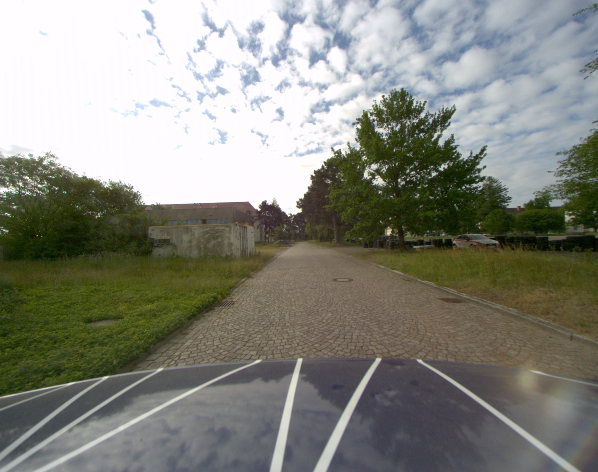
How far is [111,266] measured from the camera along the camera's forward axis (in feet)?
37.4

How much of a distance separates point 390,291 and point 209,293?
5.52 metres

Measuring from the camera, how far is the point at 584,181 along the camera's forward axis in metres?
7.07

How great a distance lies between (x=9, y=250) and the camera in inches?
585

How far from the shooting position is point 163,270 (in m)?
10.9

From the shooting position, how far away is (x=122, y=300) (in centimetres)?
610

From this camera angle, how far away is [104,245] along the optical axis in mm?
13239

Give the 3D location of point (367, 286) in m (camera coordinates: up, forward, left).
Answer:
(-1.80, 8.25, -2.45)

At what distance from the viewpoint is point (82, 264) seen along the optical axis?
1171 cm

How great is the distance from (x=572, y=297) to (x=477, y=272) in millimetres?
2677

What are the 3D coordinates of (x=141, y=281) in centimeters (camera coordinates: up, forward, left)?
(-164, 832, 561)

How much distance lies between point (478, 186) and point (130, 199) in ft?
83.0

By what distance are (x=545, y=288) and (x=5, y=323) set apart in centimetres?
1092

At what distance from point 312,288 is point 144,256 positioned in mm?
12579

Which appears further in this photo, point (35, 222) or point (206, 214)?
point (206, 214)

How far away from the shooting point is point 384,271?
36.3 ft

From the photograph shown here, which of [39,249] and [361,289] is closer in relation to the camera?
[361,289]

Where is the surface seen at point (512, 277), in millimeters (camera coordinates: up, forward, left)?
(-1196, 6609, -6173)

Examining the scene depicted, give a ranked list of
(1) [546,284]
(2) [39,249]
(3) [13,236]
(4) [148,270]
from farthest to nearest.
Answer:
(3) [13,236] > (2) [39,249] > (4) [148,270] > (1) [546,284]

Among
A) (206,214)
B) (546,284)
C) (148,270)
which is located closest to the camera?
(546,284)

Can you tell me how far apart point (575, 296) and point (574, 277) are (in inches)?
78.0

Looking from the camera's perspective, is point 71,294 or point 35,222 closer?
point 71,294

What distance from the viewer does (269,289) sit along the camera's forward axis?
780cm
